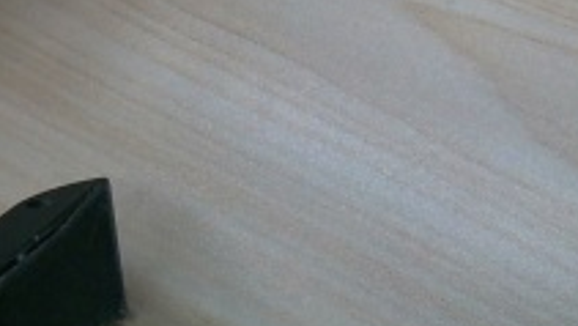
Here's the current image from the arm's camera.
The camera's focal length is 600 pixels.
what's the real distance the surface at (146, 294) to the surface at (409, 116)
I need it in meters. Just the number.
0.054
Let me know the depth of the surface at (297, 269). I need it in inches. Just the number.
3.9
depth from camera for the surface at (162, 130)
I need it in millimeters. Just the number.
111
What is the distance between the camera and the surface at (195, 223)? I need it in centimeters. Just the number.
10.4
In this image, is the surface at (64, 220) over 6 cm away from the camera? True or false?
true
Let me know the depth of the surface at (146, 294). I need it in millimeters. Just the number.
100
